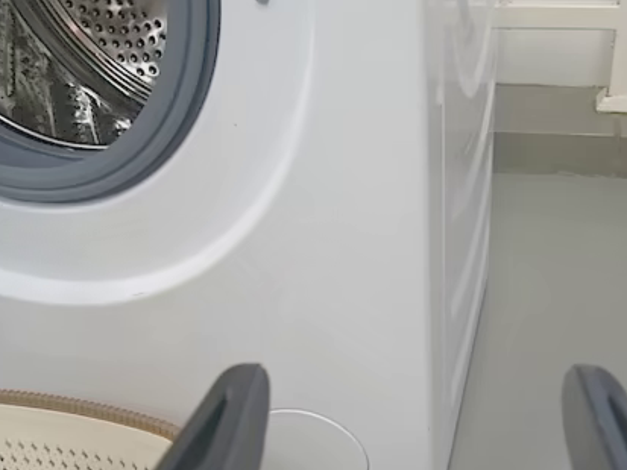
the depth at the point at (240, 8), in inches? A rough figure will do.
17 inches

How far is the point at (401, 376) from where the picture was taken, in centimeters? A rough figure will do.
52 centimeters

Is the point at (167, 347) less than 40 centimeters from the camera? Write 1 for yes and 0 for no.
0

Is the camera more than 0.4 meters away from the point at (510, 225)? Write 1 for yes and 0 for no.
1

